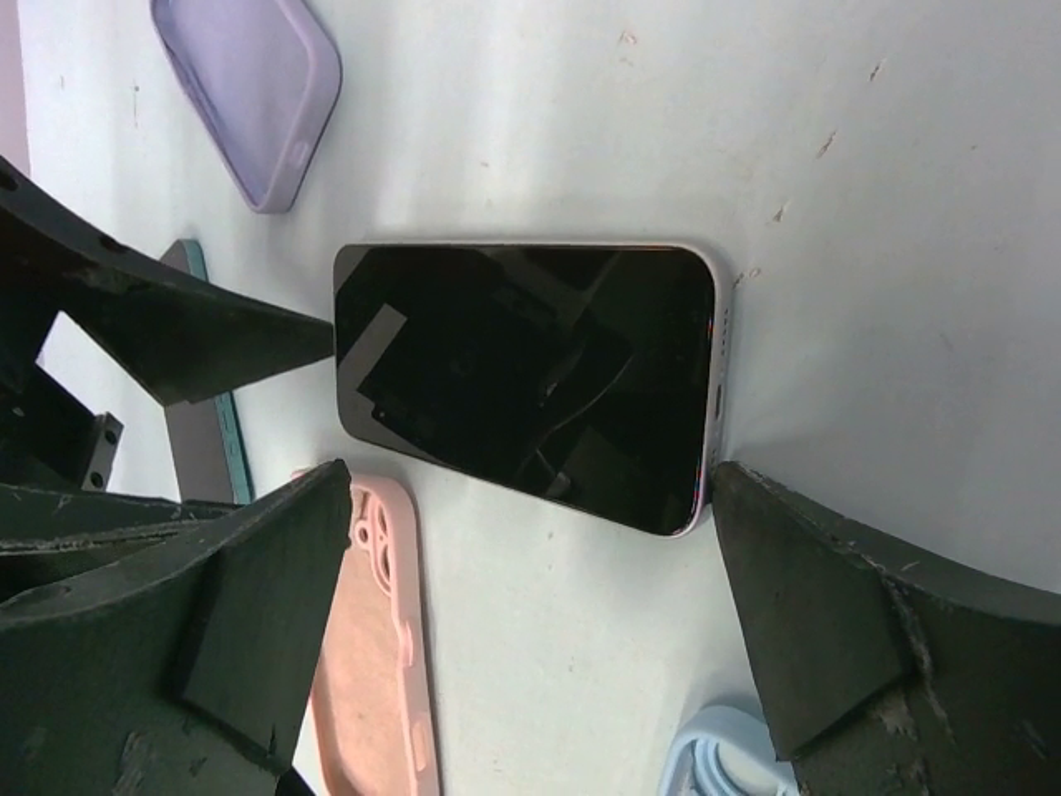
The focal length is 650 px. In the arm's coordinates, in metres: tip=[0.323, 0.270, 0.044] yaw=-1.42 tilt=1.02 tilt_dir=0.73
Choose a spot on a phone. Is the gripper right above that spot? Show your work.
Phone: pixel (539, 373)
Going straight down, the gripper lands at: (596, 460)
Offset right in the image ≈ -0.018 m
Offset up in the image ≈ 0.022 m
Image right, in the arm's axes = (cos(yaw), sin(yaw)) = (cos(-1.42), sin(-1.42)) = (0.150, -0.989)
Image up, in the arm's axes = (-sin(yaw), cos(yaw)) = (0.989, 0.150)
Move = offset right × image right + offset up × image up = -0.018 × (0.150, -0.989) + 0.022 × (0.989, 0.150) = (0.019, 0.021) m
New position = tip + move = (0.323, 0.270) + (0.019, 0.021) = (0.342, 0.291) m
Length of the move = √(0.019² + 0.021²) = 0.028 m
Lined up (within 0.02 m)? 0.028 ≥ 0.02, so no
